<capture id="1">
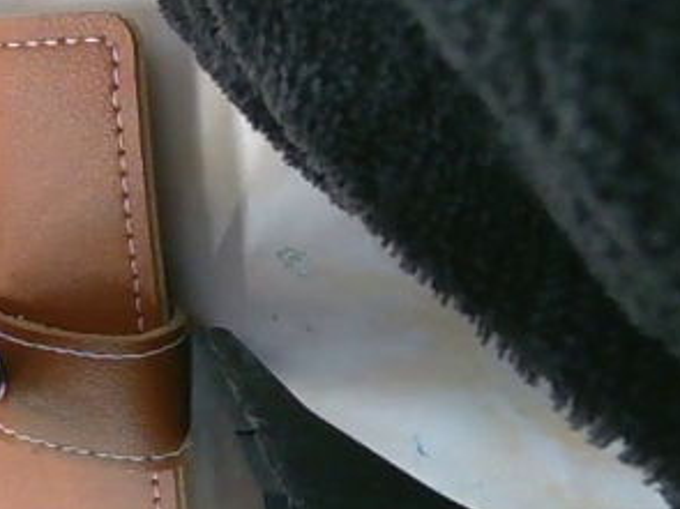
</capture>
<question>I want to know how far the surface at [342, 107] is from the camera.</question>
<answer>70 mm</answer>
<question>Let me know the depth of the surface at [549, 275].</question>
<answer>69 mm</answer>
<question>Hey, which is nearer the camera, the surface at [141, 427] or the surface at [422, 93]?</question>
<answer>the surface at [422, 93]</answer>
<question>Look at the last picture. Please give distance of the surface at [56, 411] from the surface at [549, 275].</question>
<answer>104 mm</answer>
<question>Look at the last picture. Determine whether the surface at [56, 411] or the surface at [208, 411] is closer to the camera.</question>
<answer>the surface at [208, 411]</answer>
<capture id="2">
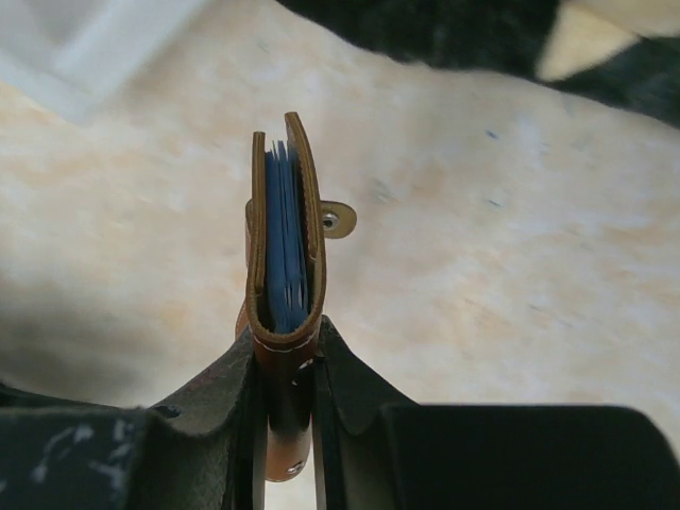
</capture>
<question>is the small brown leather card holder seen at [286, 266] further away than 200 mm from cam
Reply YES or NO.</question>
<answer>NO</answer>
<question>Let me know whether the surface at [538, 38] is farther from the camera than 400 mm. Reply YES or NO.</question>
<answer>NO</answer>
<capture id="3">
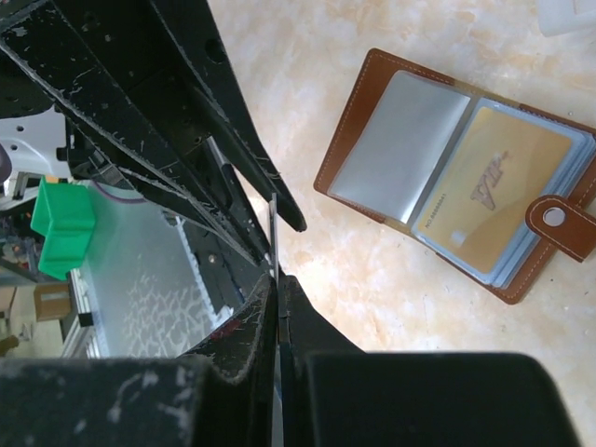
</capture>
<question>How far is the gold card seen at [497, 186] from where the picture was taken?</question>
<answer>232 mm</answer>
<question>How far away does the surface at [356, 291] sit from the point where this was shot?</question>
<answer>323 mm</answer>
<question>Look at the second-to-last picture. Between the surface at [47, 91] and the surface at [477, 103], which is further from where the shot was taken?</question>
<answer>the surface at [477, 103]</answer>
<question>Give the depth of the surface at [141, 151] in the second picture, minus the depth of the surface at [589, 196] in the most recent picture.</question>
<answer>32 mm</answer>
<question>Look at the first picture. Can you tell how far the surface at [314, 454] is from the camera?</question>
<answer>97 mm</answer>
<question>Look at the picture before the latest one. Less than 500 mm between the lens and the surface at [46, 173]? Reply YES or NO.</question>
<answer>YES</answer>
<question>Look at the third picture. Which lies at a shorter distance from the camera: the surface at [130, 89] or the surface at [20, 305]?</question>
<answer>the surface at [130, 89]</answer>
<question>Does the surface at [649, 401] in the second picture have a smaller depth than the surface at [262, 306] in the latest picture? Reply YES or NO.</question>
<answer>NO</answer>
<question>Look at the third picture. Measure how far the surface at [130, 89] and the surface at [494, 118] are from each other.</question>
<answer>196 mm</answer>
